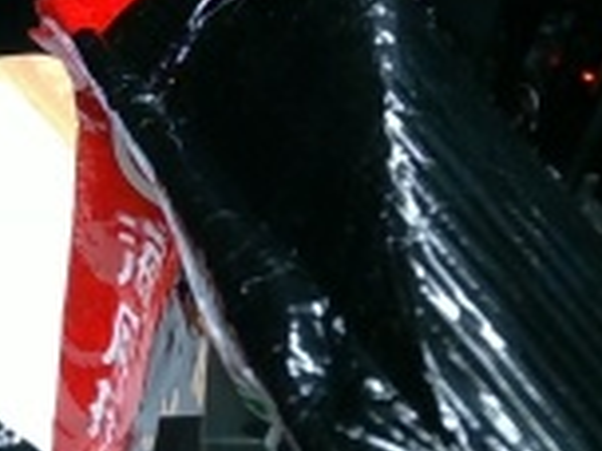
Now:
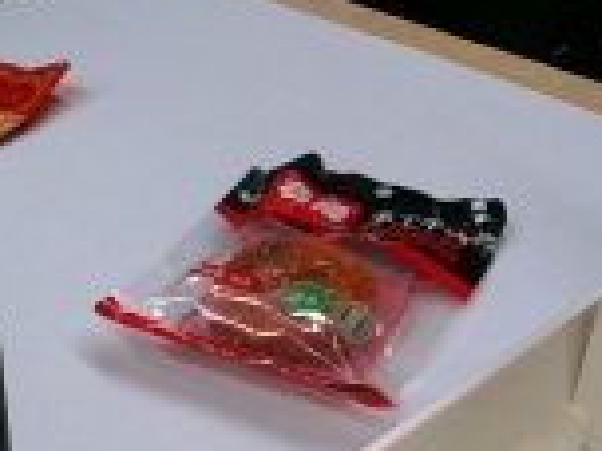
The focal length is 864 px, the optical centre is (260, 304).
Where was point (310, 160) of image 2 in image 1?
out of view
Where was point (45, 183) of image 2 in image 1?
out of view
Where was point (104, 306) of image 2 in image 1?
out of view
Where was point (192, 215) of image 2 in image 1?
out of view
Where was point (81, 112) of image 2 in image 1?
out of view
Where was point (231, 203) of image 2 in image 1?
out of view
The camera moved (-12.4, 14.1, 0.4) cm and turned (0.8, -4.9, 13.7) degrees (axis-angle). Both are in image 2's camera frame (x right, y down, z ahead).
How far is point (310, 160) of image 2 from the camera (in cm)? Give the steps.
Match in image 1: out of view, so can't triangulate
Depth ≈ 40.5 cm
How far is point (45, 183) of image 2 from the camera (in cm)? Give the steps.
Match in image 1: out of view, so can't triangulate
Depth ≈ 42.7 cm
